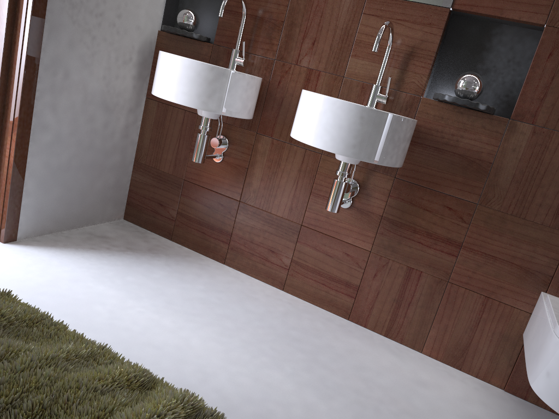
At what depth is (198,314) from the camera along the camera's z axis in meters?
1.77

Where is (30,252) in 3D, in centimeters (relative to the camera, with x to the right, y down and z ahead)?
(-98, 17, 190)

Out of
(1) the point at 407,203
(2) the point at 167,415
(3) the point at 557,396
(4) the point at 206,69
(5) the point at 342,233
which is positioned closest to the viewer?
(2) the point at 167,415

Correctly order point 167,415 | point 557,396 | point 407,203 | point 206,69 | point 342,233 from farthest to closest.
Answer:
point 342,233, point 407,203, point 206,69, point 557,396, point 167,415

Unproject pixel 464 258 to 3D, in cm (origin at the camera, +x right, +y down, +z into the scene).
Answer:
(69, 18, 181)

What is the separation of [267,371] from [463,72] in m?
1.31

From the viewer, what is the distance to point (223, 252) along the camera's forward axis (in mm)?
2267

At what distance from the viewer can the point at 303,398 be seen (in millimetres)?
1453

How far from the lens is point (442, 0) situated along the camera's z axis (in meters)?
1.73

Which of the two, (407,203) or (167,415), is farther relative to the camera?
(407,203)

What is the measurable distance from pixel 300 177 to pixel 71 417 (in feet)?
5.39

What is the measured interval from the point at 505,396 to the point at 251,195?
127cm

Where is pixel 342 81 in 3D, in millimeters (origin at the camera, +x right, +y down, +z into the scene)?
(251, -510, 1930)

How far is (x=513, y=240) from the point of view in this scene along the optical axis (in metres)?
1.74

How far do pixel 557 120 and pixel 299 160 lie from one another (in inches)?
37.4

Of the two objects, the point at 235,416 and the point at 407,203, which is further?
the point at 407,203

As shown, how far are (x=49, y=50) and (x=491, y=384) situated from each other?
81.8 inches

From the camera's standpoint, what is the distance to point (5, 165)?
1.84m

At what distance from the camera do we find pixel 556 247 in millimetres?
1682

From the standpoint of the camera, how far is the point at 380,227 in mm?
1936

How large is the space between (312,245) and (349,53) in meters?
0.80

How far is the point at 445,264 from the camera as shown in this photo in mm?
1848

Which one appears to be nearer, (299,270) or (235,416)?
(235,416)
